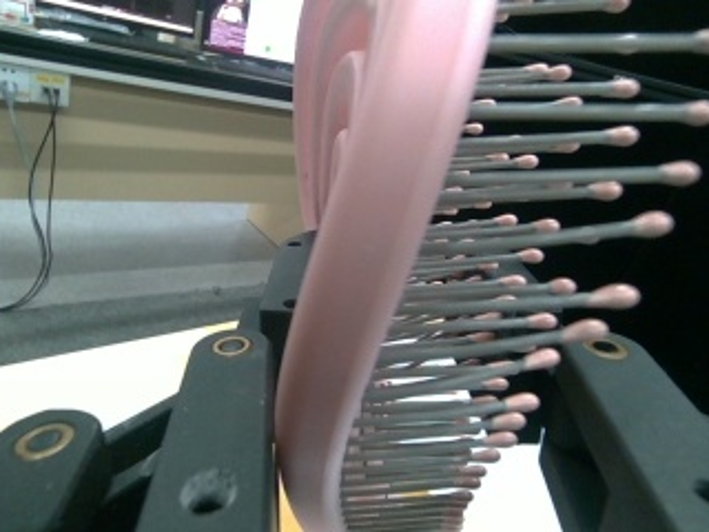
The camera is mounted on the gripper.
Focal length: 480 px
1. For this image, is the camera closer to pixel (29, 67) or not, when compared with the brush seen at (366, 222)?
No
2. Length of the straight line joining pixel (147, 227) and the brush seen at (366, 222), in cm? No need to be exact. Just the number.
212
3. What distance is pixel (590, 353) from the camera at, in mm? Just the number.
74
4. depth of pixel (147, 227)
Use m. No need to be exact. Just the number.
1.98
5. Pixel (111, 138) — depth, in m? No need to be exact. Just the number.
1.31
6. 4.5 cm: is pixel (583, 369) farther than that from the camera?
Yes
